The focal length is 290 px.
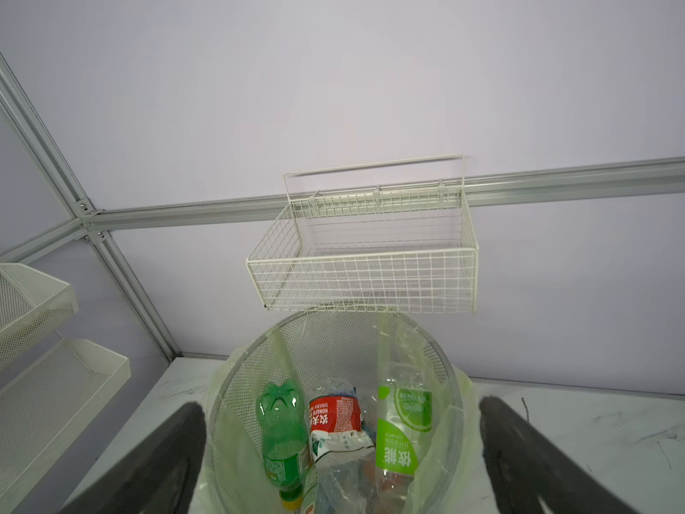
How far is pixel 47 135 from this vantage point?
0.531 m

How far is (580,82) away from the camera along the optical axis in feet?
1.069

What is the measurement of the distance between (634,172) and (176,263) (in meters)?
0.785

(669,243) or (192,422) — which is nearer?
(192,422)

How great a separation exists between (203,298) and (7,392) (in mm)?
332

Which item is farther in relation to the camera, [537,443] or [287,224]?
[287,224]

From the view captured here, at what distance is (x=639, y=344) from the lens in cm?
49.2

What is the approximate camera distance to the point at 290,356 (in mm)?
415

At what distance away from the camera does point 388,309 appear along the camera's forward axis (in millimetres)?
390

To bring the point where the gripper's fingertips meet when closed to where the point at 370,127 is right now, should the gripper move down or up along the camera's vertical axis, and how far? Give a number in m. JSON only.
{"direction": "up", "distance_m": 0.218}

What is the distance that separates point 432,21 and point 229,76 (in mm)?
276

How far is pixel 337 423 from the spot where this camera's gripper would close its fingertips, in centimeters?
29.6

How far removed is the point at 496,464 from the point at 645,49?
17.10 inches

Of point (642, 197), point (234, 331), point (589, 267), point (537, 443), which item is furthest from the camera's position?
point (234, 331)

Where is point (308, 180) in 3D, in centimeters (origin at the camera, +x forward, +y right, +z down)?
(45.9, -5.5, -11.6)

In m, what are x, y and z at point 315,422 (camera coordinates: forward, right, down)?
(0.350, -0.033, 0.185)

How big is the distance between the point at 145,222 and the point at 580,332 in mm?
832

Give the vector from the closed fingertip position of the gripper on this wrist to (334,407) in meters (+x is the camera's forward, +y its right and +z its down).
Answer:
(0.265, -0.008, 0.126)

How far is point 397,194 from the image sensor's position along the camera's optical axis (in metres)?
0.417

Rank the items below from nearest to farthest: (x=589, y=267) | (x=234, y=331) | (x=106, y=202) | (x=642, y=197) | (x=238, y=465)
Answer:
(x=238, y=465) < (x=642, y=197) < (x=589, y=267) < (x=106, y=202) < (x=234, y=331)

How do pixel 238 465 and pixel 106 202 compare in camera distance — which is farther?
pixel 106 202

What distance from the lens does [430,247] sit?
0.474 metres

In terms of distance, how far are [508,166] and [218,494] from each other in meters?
0.465

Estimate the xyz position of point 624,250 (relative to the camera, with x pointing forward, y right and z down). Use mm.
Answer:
(418, 404, -9)

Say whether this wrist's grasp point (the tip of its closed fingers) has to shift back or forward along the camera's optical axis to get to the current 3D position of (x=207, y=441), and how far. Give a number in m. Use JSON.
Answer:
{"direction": "forward", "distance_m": 0.185}

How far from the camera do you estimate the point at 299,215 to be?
47.9cm

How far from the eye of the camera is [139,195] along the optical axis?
0.559 meters
